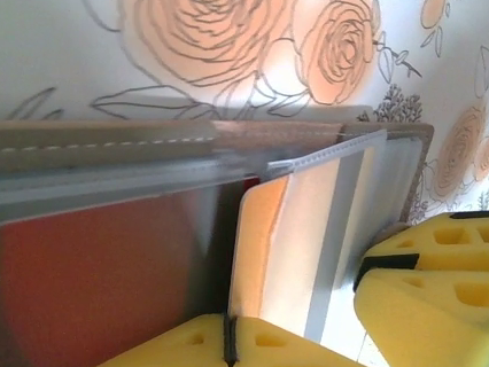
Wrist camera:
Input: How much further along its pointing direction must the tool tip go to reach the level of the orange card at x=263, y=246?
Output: Roughly 1.8 centimetres
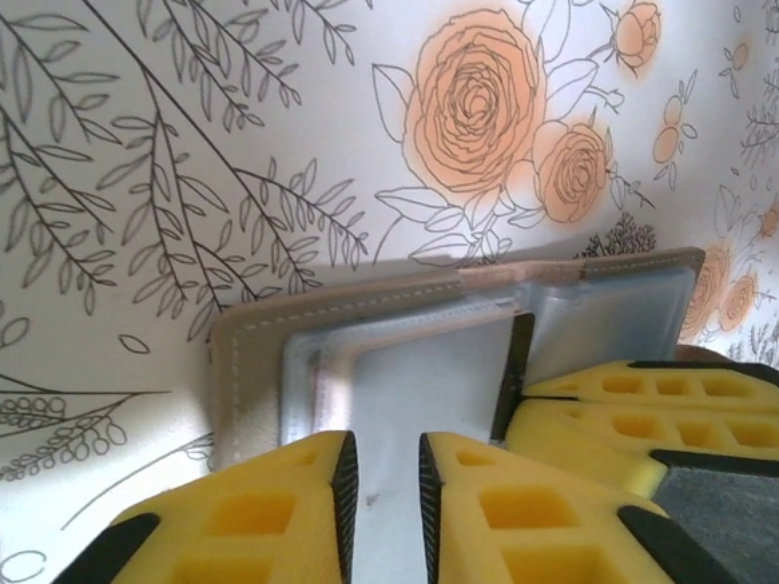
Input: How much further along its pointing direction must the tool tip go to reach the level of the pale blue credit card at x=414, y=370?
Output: Roughly 2.3 centimetres
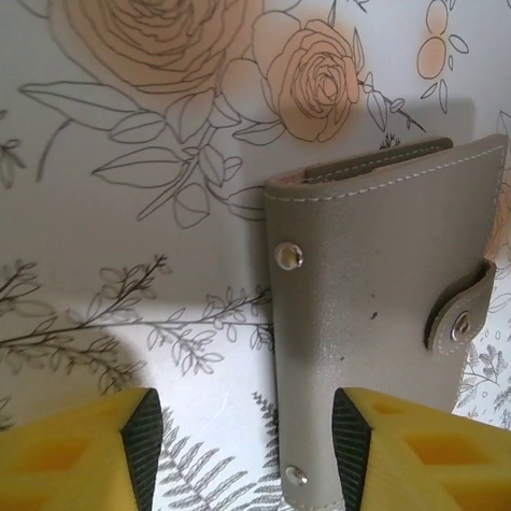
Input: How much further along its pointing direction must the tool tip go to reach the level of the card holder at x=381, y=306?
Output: Roughly 2.0 centimetres
